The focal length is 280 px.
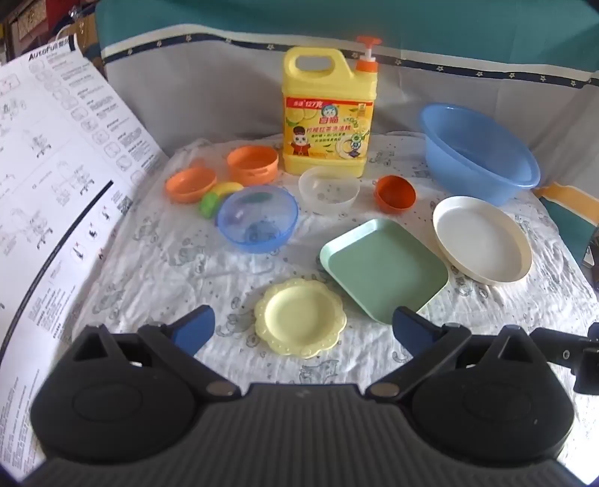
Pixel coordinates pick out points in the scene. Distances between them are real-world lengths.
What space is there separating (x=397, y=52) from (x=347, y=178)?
0.31 meters

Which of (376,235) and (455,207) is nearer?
(376,235)

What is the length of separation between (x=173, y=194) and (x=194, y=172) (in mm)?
75

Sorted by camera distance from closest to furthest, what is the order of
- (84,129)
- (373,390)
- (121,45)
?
(373,390) < (84,129) < (121,45)

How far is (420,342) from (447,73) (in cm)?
59.4

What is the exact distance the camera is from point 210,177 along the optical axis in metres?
0.46

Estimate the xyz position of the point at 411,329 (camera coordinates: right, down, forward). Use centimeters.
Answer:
(5.0, 4.1, 11.6)

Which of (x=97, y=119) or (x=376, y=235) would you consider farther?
(x=97, y=119)

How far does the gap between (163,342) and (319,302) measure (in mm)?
244

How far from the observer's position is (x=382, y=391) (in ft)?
0.20

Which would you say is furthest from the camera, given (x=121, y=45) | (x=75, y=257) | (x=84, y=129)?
(x=121, y=45)

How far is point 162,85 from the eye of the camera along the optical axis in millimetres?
523

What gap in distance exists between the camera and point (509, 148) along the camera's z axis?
1.530 feet

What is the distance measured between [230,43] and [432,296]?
0.59 m

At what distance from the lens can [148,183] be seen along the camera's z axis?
1.695ft

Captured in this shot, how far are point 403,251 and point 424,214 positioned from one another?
0.10 metres

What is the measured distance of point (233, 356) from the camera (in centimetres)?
26.6

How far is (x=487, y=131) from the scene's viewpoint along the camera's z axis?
0.50 metres

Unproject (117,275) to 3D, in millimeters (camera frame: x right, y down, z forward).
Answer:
(-267, 52, 336)

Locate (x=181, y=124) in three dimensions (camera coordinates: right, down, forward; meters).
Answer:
(-0.294, -0.281, 0.590)

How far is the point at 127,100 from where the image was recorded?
1.778ft

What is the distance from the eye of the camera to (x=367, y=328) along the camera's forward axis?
11.38 inches

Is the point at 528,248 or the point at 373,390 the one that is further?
the point at 528,248
